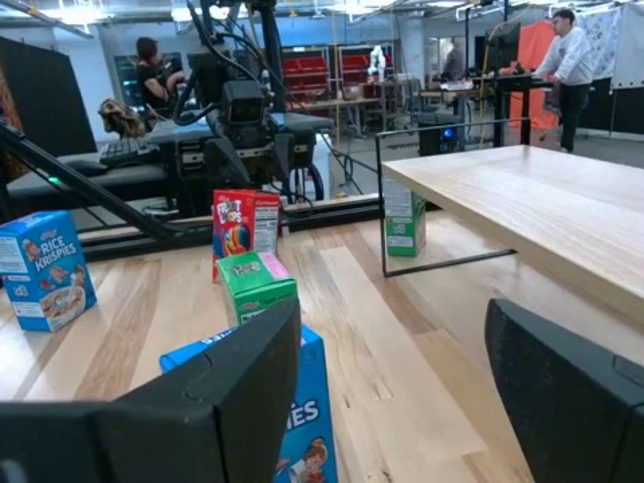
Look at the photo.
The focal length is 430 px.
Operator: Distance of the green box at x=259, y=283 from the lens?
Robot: It's about 29.5 centimetres away.
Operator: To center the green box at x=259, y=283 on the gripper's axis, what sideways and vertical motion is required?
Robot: The gripper should go 7.6 centimetres to the left and 7.3 centimetres down.
